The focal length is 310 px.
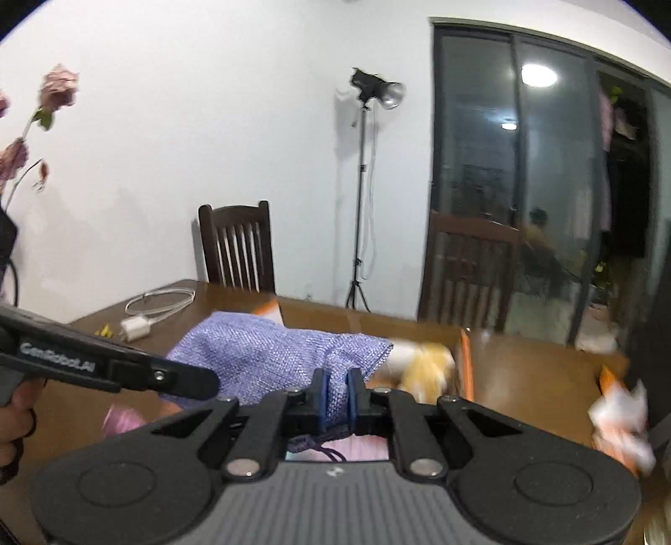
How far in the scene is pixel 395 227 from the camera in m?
1.894

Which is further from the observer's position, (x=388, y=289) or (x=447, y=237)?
(x=388, y=289)

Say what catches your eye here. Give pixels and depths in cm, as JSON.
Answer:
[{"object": "brown wooden counter", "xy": [540, 373], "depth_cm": 45.5}, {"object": "white charger", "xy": [135, 327], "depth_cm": 51.1}]

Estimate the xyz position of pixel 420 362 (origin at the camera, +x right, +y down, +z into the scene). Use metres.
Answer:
(0.111, 0.078, 0.398)

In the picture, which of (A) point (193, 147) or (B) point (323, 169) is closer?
(A) point (193, 147)

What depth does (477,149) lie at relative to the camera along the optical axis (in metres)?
1.673

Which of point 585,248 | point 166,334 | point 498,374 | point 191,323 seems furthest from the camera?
point 585,248

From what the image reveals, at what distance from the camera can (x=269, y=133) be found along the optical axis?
1185 millimetres

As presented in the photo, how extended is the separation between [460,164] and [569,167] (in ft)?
2.508

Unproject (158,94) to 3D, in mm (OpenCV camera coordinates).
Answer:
(-510, -596, 634)

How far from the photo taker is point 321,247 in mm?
1909

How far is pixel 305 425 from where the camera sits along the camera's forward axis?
9.4 cm

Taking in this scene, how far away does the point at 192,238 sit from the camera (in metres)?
0.931

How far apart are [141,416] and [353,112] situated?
1.995 meters

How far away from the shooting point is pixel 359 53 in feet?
5.230

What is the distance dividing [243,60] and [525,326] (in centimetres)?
227.4

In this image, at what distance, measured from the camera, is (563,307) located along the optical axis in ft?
5.751

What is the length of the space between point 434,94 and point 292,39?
95.0 cm
